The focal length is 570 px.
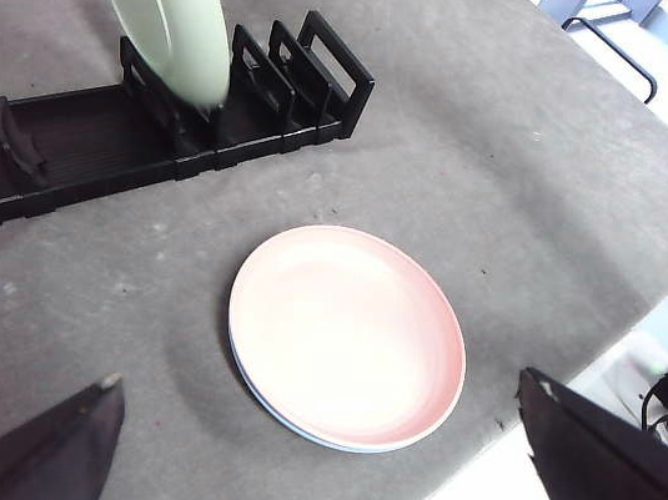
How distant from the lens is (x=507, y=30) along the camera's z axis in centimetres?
90.5

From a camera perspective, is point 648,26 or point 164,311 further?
point 648,26

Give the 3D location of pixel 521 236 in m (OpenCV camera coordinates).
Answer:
(0.208, -0.015, 0.636)

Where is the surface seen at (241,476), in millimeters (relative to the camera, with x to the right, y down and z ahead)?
(-64, 158, 394)

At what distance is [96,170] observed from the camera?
49.4 cm

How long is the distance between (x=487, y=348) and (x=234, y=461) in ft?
0.843

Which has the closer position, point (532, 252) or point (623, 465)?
point (623, 465)

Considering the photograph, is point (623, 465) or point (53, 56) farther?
point (53, 56)

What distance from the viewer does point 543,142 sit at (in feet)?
2.481

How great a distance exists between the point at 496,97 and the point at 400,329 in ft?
1.394

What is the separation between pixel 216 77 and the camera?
1.352ft

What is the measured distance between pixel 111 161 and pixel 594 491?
49.1 centimetres

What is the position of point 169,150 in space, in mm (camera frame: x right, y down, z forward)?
(-152, -93, 523)

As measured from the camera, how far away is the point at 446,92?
29.59 inches

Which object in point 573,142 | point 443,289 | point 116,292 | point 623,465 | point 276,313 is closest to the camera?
point 623,465

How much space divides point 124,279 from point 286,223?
15.8cm

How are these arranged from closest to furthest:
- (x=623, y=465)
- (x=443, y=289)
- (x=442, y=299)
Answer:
(x=623, y=465)
(x=442, y=299)
(x=443, y=289)

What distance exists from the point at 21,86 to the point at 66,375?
11.68 inches

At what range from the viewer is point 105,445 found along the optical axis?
113 mm

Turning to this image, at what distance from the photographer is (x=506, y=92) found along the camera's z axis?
2.615 ft

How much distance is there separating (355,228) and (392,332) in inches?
4.58

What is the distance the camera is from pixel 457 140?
2.296ft

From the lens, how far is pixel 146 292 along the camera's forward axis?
451 mm
